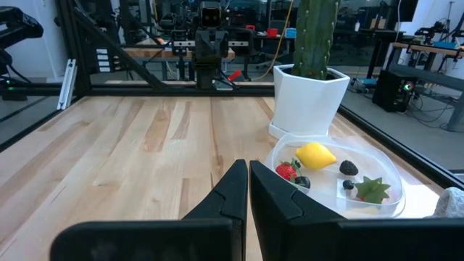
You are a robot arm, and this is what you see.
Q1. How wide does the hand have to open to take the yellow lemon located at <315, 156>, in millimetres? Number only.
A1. 47

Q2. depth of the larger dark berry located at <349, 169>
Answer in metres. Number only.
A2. 0.373

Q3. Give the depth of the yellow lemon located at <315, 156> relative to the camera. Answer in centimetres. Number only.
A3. 38.7

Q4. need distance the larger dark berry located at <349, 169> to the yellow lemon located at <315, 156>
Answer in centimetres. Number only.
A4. 5.5

